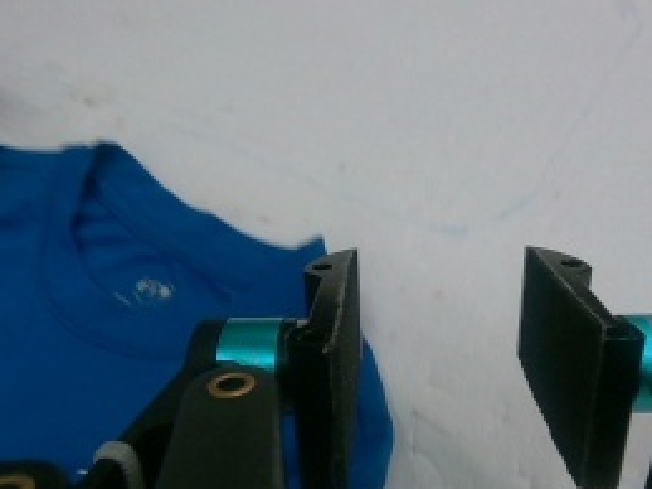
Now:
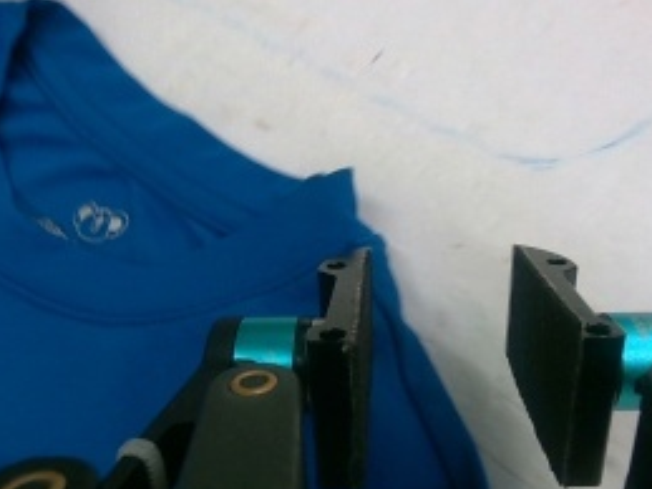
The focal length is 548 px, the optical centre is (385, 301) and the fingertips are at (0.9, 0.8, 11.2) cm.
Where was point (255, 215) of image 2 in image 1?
[262, 275]
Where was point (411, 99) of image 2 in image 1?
[367, 195]
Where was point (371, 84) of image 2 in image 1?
[339, 186]
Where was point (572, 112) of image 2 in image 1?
[478, 196]
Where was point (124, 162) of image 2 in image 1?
[167, 249]
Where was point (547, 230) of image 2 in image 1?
[465, 276]
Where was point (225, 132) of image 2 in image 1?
[238, 224]
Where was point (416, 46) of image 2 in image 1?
[369, 159]
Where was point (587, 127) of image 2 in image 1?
[488, 205]
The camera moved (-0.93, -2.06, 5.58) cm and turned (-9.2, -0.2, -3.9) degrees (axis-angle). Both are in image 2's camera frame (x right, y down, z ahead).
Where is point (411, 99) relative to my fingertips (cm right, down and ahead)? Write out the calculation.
Match in image 1: (367, 195)
Lens distortion: small
With the camera's turn undone = (367, 195) rotated by (9.2, 0.2, 3.9) degrees = (379, 99)
Shift in x = 379 - 411 = -32 px
Pixels from centre = 379 - 385 = -6 px
Depth = (focal length * move right - pixels from centre * move ahead) / shift = (548 * (-0.93) - (-6) * 5.58) / (-32) = (-509.64 - (-33.48)) / (-32) = -476.16 / (-32) = 14.9 cm
Right of the camera = (x - centre x) * depth / focal length = (411 - 385) * 14.9 / 548 = 0.7 cm
Down from the camera = (y - centre y) * depth / focal length = (99 - 301) * 14.9 / 548 = -5.5 cm
Offset = (right, down, depth) - fingertips = (0.7, -5.5, 14.9) - (0.9, 0.8, 11.2) = (-0.2, -6.3, 3.7) cm
If I closed now, would that point be between the fingertips? no
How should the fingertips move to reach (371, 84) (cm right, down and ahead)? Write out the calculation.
Match in image 1: (339, 186)
Lens distortion: small
With the camera's turn undone = (339, 186) rotated by (9.2, 0.2, 3.9) degrees = (350, 87)
Shift in x = 350 - 371 = -21 px
Pixels from centre = 350 - 385 = -35 px
Depth = (focal length * move right - pixels from centre * move ahead) / shift = (548 * (-0.93) - (-35) * 5.58) / (-21) = (-509.64 - (-195.3)) / (-21) = -314.34 / (-21) = 15.0 cm
Right of the camera = (x - centre x) * depth / focal length = (371 - 385) * 15.0 / 548 = -0.4 cm
Down from the camera = (y - centre y) * depth / focal length = (84 - 301) * 15.0 / 548 = -5.9 cm
Offset = (right, down, depth) - fingertips = (-0.4, -5.9, 15.0) - (0.9, 0.8, 11.2) = (-1.3, -6.7, 3.8) cm
If I closed now, would that point be between the fingertips? no
